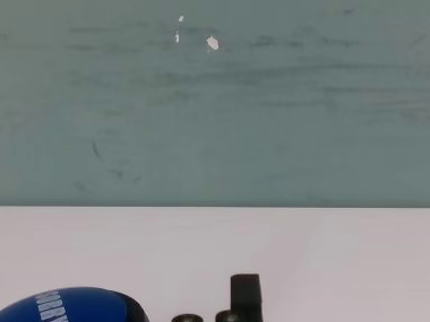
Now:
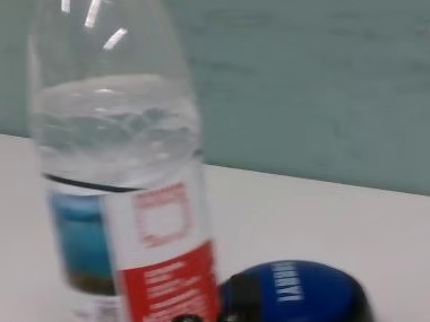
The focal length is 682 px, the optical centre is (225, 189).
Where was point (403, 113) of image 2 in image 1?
[160, 126]
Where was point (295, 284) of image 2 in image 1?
[64, 313]
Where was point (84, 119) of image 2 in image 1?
out of view
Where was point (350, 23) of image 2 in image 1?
[94, 36]
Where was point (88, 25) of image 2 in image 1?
out of view
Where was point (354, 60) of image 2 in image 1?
[104, 75]
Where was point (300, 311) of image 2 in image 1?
out of view
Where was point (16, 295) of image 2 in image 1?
out of view
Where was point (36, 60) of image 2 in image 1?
out of view
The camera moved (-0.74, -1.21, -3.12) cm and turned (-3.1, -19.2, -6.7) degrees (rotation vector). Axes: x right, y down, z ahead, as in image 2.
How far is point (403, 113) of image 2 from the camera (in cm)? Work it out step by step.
Match in image 1: (160, 126)
Lens distortion: small
Corrected for the turn = (160, 126) rotated by (3.1, 19.2, 6.7) degrees = (402, 92)
Parallax in y = 92 - 113 = -21 px
Pixels from centre = 92 - 189 = -97 px
Depth = (focal length · move down - pixels from centre · move ahead) / parallax = (682 · (-1.21) - (-97) · (-3.12)) / (-21) = (-825.22 - 302.64) / (-21) = -1127.86 / (-21) = 53.7 cm
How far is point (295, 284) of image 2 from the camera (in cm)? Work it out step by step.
Match in image 1: (64, 313)
Lens distortion: small
Corrected for the turn = (64, 313) rotated by (3.1, 19.2, 6.7) degrees = (285, 267)
Parallax in y = 267 - 284 = -17 px
Pixels from centre = 267 - 189 = 78 px
Depth = (focal length · move down - pixels from centre · move ahead) / parallax = (682 · (-1.21) - 78 · (-3.12)) / (-17) = (-825.22 - (-243.36)) / (-17) = -581.86 / (-17) = 34.2 cm
